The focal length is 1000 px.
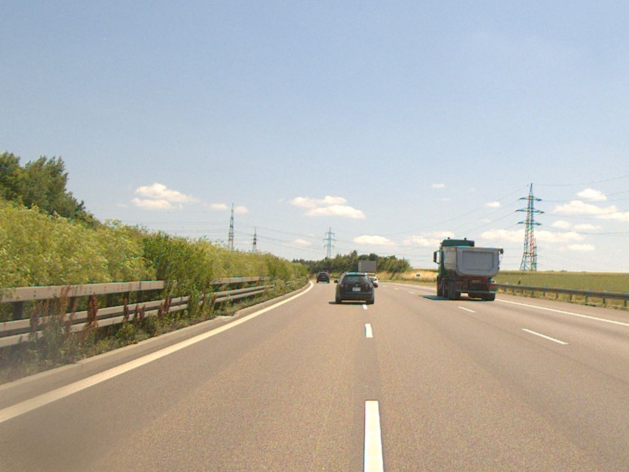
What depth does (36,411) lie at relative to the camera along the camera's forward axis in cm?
1144

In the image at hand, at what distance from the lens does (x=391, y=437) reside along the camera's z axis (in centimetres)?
948

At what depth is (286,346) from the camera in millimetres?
21276

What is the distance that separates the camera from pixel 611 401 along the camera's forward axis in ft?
39.7

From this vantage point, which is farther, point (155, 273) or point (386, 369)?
point (155, 273)

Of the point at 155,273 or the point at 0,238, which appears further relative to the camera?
the point at 155,273

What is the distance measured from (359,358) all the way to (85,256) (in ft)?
18.0

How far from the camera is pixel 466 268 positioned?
56.3 m

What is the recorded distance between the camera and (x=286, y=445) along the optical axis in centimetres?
907

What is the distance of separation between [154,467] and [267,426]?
2179 mm

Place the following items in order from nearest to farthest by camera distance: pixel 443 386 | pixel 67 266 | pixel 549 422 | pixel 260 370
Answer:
pixel 549 422, pixel 443 386, pixel 260 370, pixel 67 266

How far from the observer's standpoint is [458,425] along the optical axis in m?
10.2

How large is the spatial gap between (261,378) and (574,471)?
767 cm

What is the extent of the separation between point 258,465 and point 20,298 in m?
6.73

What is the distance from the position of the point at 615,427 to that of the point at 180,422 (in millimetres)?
4506

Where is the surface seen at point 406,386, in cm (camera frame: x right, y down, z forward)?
(129, 201, 1394)

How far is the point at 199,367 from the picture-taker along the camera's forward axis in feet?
54.9

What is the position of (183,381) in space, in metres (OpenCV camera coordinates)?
(-1.85, 1.99, 14.41)

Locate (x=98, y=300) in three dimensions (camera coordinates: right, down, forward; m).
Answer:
(-4.09, 1.19, 19.41)

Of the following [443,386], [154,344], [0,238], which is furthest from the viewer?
[154,344]

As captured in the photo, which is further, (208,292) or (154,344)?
(208,292)

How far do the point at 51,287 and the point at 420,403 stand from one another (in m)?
7.24

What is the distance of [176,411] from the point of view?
37.8 feet
